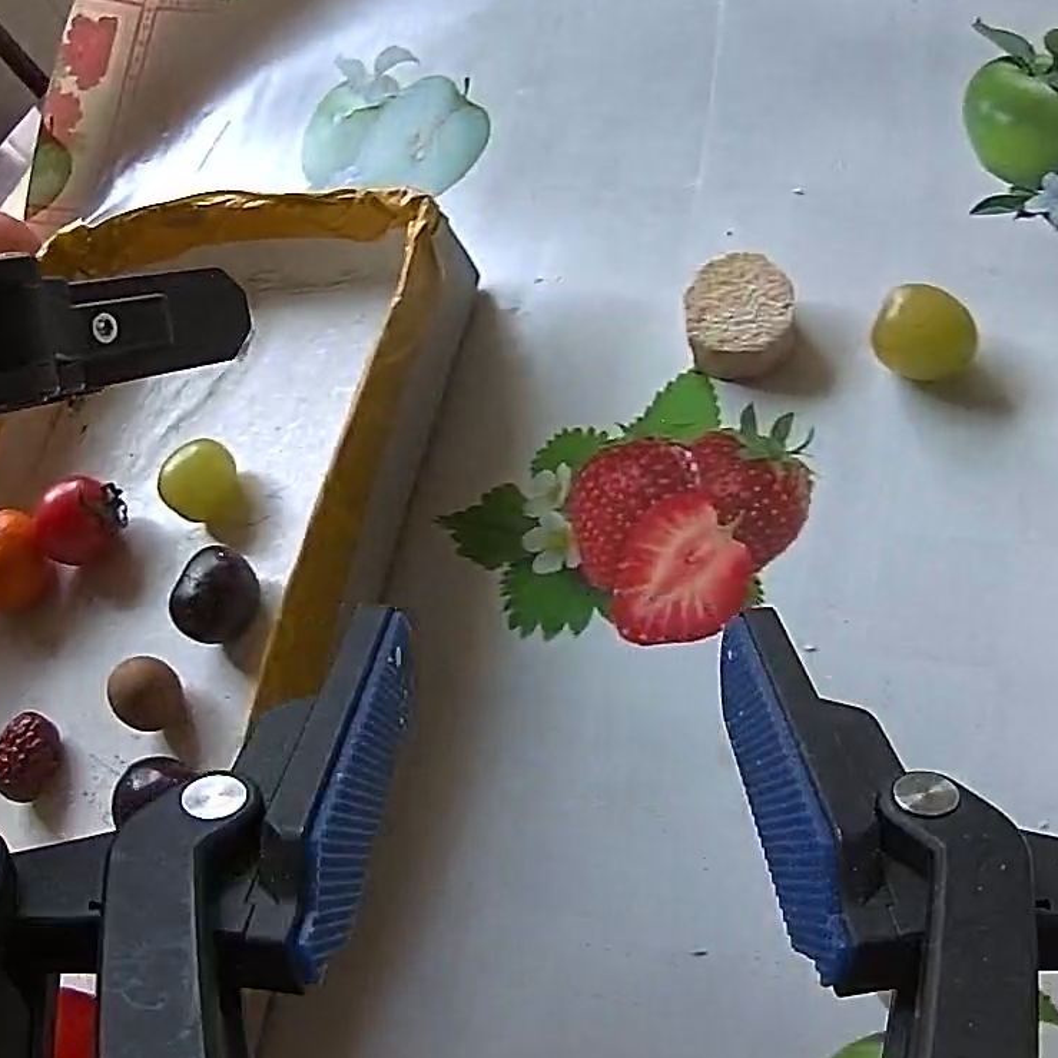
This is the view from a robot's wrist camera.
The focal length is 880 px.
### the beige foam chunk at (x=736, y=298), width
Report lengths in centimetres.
2.8 cm

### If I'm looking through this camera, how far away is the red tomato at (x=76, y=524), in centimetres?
25.2 cm

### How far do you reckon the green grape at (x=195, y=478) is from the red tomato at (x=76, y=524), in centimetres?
4.8 cm

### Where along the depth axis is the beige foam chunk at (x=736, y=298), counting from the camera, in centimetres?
22.4 cm

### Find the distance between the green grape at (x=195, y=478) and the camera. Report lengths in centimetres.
25.1 cm

